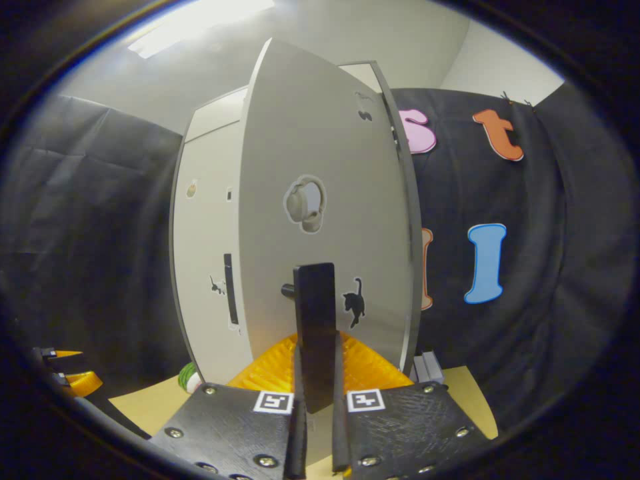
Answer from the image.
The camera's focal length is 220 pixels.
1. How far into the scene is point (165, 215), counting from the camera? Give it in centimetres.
79.3 centimetres
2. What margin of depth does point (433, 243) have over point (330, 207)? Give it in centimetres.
43.9 centimetres
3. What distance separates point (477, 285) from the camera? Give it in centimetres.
56.5 centimetres
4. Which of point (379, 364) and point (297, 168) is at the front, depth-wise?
point (379, 364)
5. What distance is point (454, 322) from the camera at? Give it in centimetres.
61.2 centimetres
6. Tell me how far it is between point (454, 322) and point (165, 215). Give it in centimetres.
129.8 centimetres
